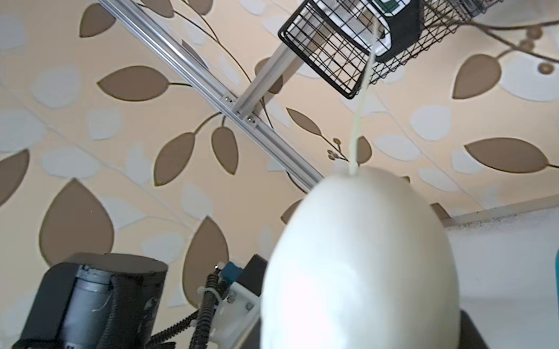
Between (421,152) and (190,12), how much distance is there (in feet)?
1.574

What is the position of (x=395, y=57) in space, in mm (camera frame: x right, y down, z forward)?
(100, -95, 291)

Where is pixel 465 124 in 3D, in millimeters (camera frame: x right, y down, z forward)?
(274, -68, 483)

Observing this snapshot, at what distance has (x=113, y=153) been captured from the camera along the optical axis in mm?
731

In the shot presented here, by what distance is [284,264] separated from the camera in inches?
3.12

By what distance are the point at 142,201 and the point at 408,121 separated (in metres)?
0.494

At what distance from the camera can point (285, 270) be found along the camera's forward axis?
78 mm

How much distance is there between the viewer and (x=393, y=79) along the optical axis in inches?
19.83

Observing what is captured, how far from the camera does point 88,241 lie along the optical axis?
0.692 m

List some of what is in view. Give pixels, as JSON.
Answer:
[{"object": "white oblong vegetable", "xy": [358, 288]}]

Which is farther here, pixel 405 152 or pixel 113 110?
pixel 113 110

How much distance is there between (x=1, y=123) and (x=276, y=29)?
45.7 cm

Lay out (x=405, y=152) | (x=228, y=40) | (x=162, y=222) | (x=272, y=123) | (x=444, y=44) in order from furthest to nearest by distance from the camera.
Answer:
(x=272, y=123) → (x=162, y=222) → (x=228, y=40) → (x=405, y=152) → (x=444, y=44)

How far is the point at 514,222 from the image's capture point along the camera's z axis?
495 millimetres

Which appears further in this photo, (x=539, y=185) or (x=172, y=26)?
(x=172, y=26)

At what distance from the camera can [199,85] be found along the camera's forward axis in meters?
0.803

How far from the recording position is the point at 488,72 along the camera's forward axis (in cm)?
40.0

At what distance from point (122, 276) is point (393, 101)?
1.366 ft
